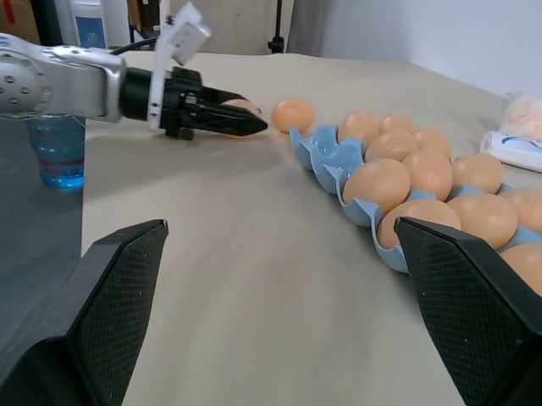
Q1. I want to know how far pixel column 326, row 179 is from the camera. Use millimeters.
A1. Pixel column 326, row 179 sits about 269 millimeters away.

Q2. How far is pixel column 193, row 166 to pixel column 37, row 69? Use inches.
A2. roughly 5.6 inches

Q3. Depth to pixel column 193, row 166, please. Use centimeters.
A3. Roughly 30.8 centimeters.

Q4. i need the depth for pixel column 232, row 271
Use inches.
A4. Pixel column 232, row 271 sits about 8.1 inches away.

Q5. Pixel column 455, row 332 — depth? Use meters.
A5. It's about 0.074 meters away.

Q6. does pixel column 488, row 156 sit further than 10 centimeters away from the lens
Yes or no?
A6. Yes.

